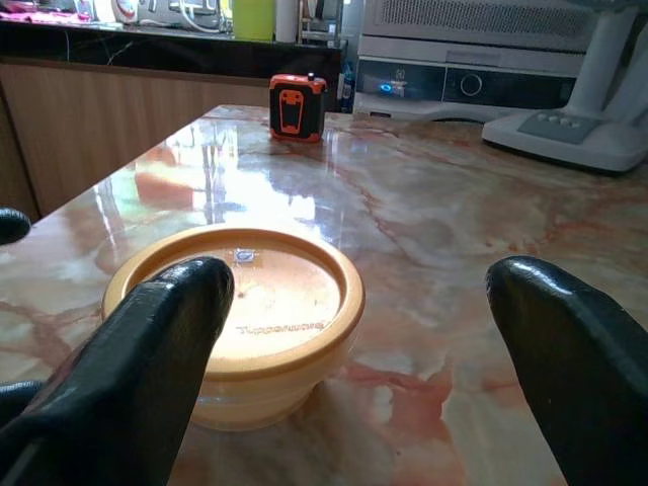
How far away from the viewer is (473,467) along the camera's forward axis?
189 mm

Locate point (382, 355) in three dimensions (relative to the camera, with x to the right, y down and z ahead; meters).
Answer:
(0.036, 0.070, 0.248)

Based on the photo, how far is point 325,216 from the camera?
1.356ft

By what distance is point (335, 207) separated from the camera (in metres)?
0.435

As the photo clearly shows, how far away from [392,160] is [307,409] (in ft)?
1.466

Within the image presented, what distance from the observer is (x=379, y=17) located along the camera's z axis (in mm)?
959

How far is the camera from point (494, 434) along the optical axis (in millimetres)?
205

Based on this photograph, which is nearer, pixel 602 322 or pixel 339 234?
pixel 602 322

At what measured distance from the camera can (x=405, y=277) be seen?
32.5 cm

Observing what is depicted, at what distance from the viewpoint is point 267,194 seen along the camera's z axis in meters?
0.453

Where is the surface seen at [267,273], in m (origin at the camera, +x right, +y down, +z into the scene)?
(-0.031, 0.019, 0.226)

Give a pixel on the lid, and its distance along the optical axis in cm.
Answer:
(243, 293), 21.1 cm

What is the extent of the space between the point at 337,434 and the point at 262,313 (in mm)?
70

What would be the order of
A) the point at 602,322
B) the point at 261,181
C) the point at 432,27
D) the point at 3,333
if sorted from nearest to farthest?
the point at 602,322 → the point at 3,333 → the point at 261,181 → the point at 432,27

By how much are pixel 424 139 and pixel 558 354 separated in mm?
687

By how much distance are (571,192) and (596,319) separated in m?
0.538

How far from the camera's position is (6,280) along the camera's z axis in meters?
0.288

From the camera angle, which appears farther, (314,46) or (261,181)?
(314,46)
